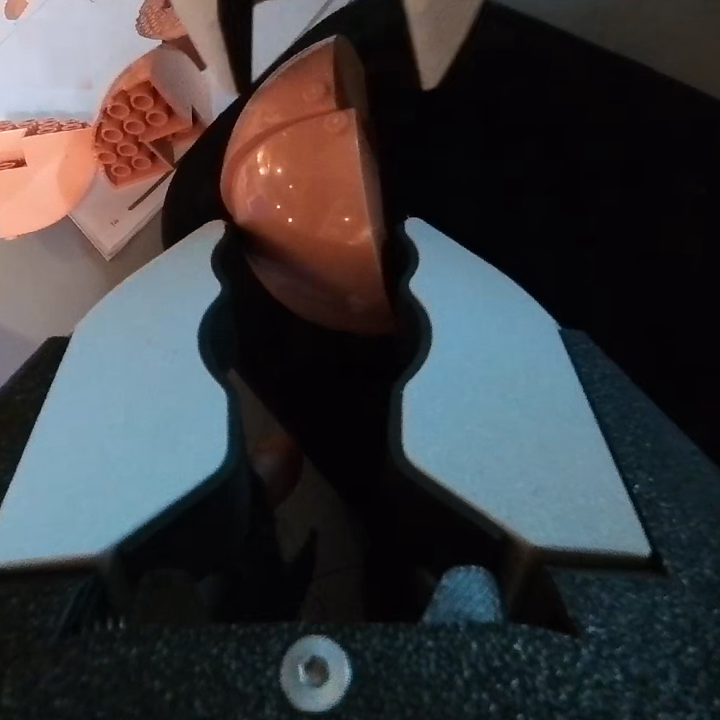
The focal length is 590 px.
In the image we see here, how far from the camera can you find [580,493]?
74 millimetres

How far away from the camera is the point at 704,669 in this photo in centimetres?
6.1

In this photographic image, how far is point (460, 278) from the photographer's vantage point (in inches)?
4.16

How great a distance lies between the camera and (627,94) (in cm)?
14.1

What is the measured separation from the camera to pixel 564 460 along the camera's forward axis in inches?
3.06

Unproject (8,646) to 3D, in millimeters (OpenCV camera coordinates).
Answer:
(-34, 26, 58)

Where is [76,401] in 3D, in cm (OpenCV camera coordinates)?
(-4.0, 0.5, 8.1)

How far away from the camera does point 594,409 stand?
84 millimetres

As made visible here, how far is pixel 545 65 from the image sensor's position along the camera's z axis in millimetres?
148

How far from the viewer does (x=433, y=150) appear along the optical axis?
0.15 meters

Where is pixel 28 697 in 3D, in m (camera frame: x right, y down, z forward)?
(-0.028, 0.027, 0.052)

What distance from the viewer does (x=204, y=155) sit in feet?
0.57
